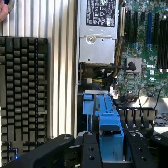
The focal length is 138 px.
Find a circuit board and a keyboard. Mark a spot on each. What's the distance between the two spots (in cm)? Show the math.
Circuit board: pixel (147, 56), depth: about 40.8 cm
Keyboard: pixel (22, 94), depth: about 37.1 cm
Offset across the image: about 36.9 cm
Depth offset = 40.8 - 37.1 = 3.7 cm
Total distance = sqrt(offset across the image^2 + depth offset^2) = sqrt(36.9^2 + 3.7^2) = 37.1 cm
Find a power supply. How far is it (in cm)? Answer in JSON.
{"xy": [97, 42], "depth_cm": 24.4}
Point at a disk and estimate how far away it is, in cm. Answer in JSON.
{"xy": [110, 134], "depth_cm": 11.7}
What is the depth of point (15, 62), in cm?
36.2
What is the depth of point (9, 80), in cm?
36.5
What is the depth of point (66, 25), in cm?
39.8
